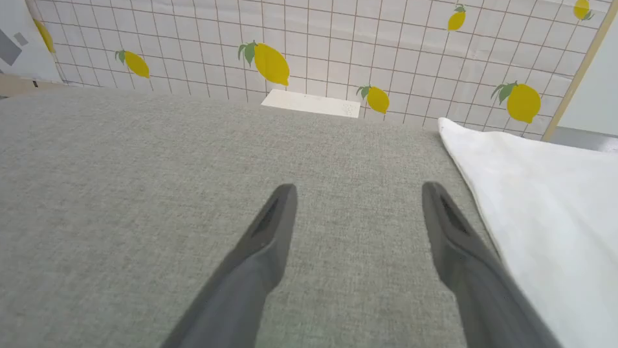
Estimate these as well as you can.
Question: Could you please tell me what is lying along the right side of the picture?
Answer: It is a piece of white cloth-like material.

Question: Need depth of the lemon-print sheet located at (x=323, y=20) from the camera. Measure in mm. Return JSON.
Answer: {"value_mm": 653}

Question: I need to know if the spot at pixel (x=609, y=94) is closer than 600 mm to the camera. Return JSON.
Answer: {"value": false}

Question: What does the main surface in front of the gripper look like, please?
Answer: A flat, plain grey surface.

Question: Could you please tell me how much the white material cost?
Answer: I can't tell its price from the photo.

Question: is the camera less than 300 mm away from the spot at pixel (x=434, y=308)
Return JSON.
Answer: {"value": true}

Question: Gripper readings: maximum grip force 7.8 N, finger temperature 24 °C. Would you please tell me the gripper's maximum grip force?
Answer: 7.8 N

